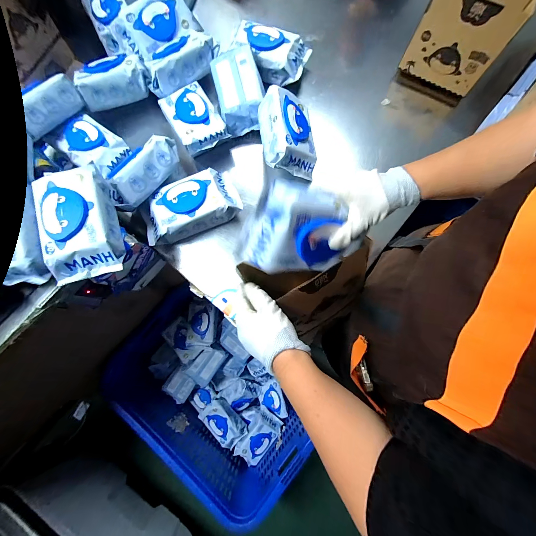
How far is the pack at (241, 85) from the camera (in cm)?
62.1
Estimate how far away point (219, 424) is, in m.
1.012
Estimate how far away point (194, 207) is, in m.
0.534
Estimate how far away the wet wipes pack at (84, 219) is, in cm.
45.3
